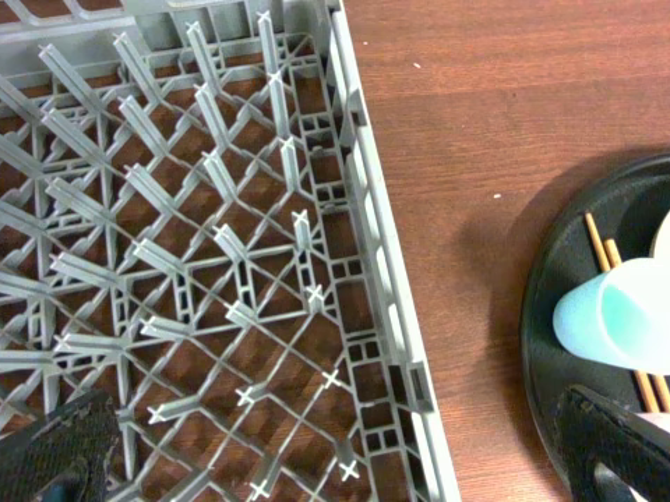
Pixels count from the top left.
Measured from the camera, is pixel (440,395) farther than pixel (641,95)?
Nope.

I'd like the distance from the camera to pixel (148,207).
Estimated at 38.9 cm.

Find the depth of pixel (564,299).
36.6 cm from the camera.

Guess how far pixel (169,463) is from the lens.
Depth: 33.9 cm.

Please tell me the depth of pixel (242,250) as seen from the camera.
Pixel (242,250) sits about 36.1 cm away.

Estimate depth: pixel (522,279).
About 39.2 cm from the camera.

